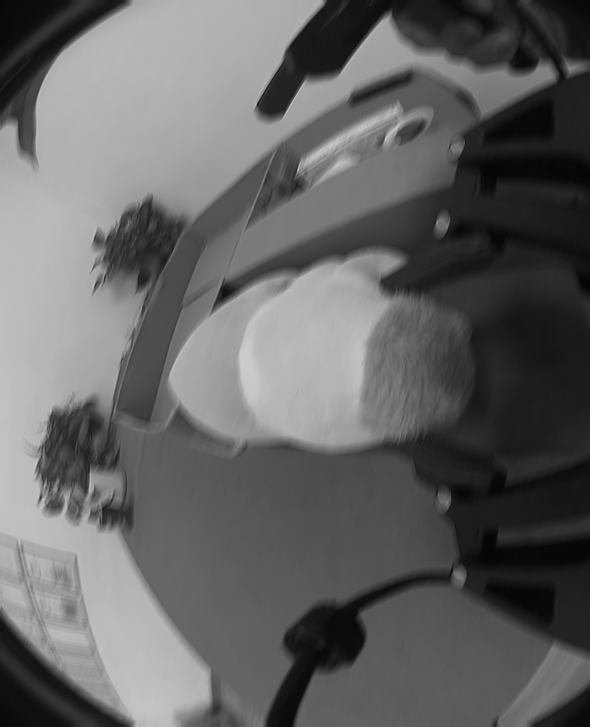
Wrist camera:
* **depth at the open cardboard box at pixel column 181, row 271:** 58 cm
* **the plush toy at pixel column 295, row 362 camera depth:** 11 cm
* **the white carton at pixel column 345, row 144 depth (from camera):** 27 cm
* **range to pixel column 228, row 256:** 45 cm
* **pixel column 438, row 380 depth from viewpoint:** 9 cm
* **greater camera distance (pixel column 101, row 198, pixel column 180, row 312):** Pixel column 101, row 198
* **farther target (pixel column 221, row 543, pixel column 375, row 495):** Pixel column 221, row 543
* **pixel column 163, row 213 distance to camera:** 97 cm
